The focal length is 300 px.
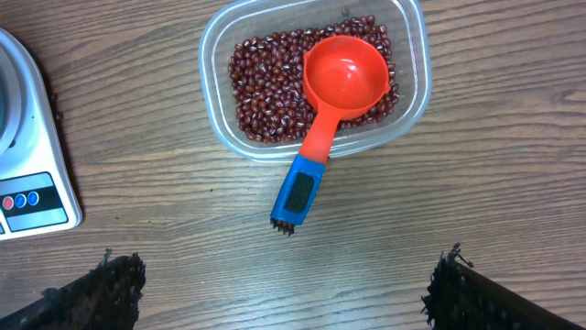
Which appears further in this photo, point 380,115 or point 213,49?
point 380,115

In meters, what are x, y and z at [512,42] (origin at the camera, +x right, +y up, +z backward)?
(0.198, 0.108, -0.263)

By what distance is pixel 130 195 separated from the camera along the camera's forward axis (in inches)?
12.19

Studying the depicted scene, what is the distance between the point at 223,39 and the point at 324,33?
3.34 inches

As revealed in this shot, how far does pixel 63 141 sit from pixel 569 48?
19.38 inches

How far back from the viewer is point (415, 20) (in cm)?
20.1

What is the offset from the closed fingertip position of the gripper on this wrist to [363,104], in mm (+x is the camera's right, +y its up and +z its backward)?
(56, 81, -136)

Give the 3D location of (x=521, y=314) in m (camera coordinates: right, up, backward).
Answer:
(0.048, -0.031, -0.061)

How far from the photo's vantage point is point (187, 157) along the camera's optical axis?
30.0 centimetres

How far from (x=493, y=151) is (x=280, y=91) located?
206mm

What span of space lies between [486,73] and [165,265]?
0.368 m

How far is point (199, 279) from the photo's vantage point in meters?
0.314

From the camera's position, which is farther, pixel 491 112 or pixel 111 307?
pixel 491 112

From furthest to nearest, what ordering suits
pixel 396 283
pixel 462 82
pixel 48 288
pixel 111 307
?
pixel 48 288 > pixel 396 283 > pixel 462 82 > pixel 111 307

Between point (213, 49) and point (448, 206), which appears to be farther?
point (448, 206)

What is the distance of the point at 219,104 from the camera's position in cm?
22.3

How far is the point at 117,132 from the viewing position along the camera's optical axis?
0.994 feet

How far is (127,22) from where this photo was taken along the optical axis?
0.951ft

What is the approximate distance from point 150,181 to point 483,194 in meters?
0.329

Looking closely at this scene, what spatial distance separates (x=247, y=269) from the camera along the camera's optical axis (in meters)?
0.308

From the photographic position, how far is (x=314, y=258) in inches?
11.86

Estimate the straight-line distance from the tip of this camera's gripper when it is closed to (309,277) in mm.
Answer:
225

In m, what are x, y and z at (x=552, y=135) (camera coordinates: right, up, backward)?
(0.239, 0.026, -0.269)

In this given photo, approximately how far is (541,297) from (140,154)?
422 mm

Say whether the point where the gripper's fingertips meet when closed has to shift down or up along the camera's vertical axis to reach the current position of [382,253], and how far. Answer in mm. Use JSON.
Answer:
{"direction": "down", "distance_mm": 55}

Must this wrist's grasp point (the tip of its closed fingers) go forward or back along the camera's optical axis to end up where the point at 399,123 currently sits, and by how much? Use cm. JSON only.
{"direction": "forward", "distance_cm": 11.5}

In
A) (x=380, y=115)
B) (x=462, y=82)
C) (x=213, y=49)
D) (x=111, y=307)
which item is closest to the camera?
(x=111, y=307)
